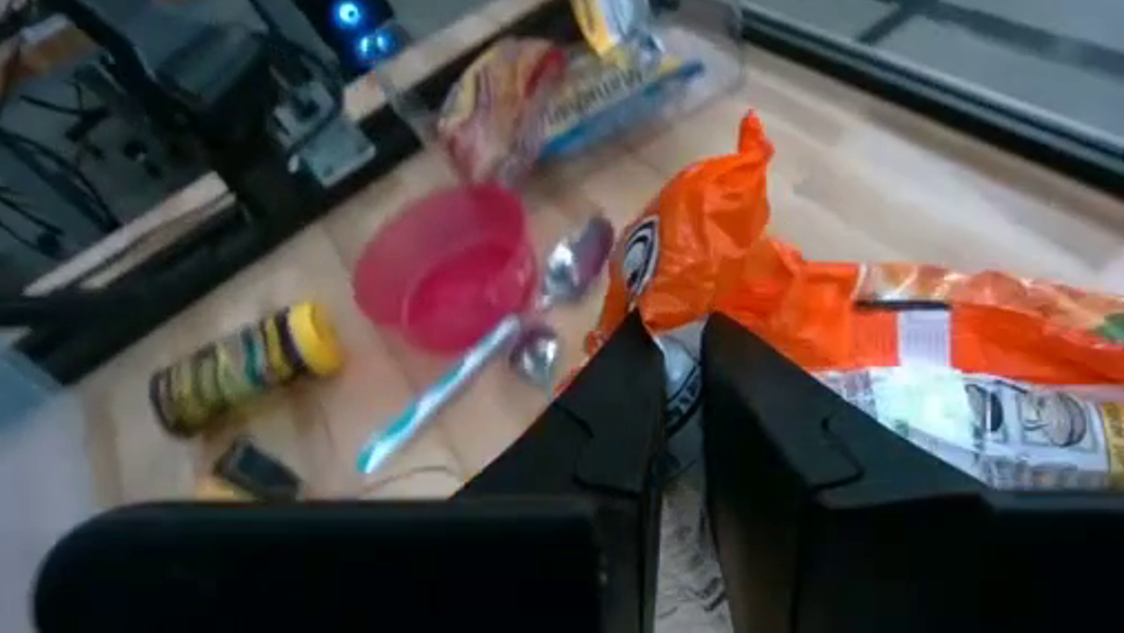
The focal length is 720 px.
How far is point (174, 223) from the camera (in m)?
0.645
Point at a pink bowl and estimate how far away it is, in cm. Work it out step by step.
Location: (443, 276)
Edge pixels: (376, 321), (525, 213)
Size in pixels = sqrt((525 - 376)**2 + (321 - 213)**2) = 184 px
Actual size ~ 11.6 cm
Distance = focal length * actual size / size in pixels = 720 * 11.6 / 184 = 45.4 cm
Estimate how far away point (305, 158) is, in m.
0.605
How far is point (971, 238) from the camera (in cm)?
39.4
